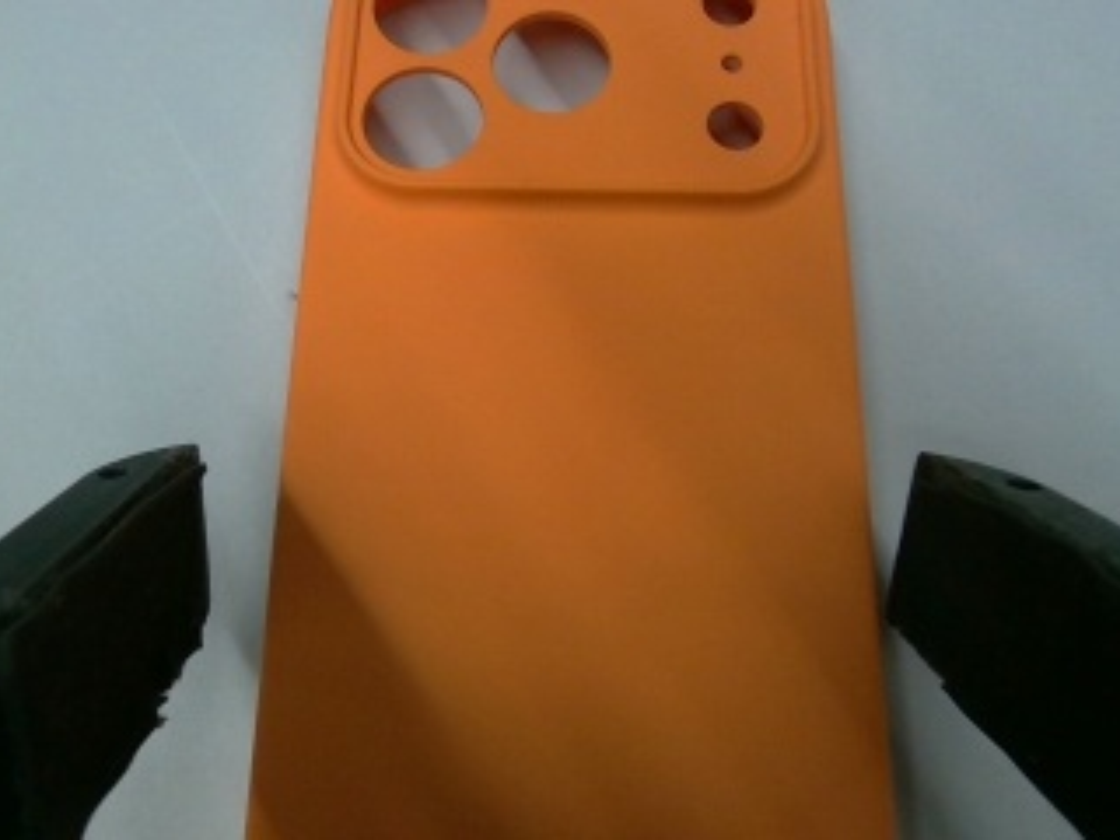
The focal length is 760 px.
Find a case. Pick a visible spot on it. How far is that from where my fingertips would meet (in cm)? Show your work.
Where the fingertips would meet: pixel (533, 464), depth ~ 11.2 cm
Case: pixel (572, 404), depth ~ 9.8 cm
Forward = object depth - fingertip depth = 9.8 - 11.2 = -1.4 cm
Right of the fingertips ~ 0.4 cm
Down from the fingertips ~ -0.9 cm
Total distance = sqrt(forward**2 + right**2 + down**2) = sqrt((-1.4)**2 + 0.4**2 + (-0.9)**2) = 1.7 cm
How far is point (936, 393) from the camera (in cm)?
10.6
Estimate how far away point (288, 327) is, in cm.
11.5
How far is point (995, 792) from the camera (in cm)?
9.3
